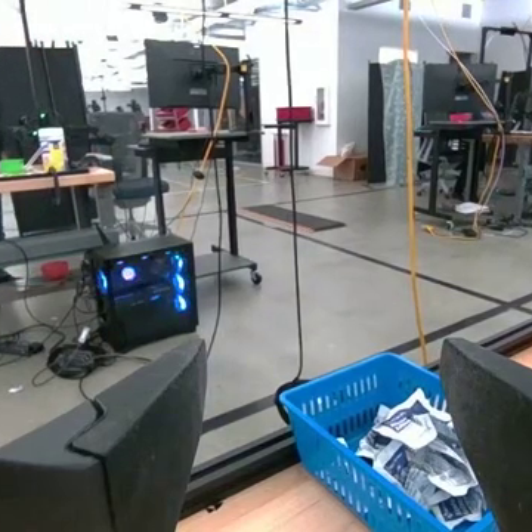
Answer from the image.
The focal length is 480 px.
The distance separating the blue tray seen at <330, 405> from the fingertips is 258 mm.
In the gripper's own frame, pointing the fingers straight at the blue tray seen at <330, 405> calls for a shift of 28 mm right and 159 mm down.
